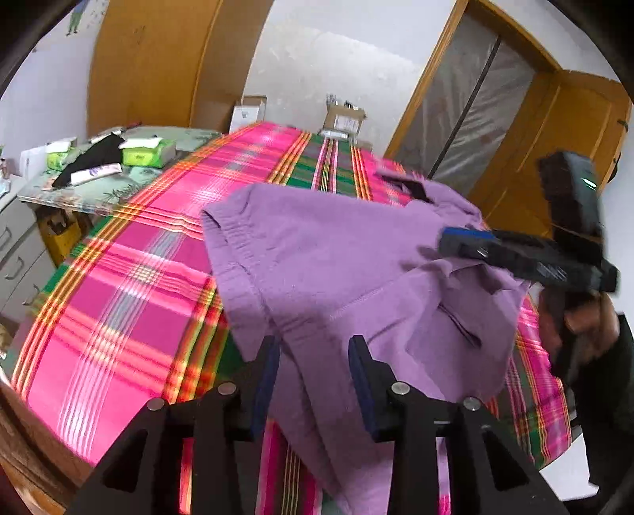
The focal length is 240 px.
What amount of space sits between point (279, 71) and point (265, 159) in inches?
45.90

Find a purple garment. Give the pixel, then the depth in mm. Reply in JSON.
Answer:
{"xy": [337, 269], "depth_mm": 220}

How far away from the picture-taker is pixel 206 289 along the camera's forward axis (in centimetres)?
17.8

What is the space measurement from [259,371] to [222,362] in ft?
0.243

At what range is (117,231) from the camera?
18.2 centimetres

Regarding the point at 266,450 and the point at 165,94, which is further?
the point at 165,94

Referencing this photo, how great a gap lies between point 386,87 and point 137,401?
153.2 cm

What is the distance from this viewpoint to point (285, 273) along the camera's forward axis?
0.200m

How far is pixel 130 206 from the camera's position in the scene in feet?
0.692

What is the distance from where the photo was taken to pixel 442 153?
1417mm

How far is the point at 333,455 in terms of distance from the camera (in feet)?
0.367

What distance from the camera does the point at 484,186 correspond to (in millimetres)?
1388

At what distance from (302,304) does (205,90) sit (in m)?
1.114

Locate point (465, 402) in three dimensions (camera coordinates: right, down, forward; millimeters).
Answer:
(52, 43, 64)

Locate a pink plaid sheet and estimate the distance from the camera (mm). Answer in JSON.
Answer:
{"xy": [118, 309], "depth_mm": 137}

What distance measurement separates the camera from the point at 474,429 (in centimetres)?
5.2

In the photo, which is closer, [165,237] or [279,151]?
[165,237]

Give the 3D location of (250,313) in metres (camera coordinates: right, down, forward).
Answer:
(-0.046, 0.025, 0.168)
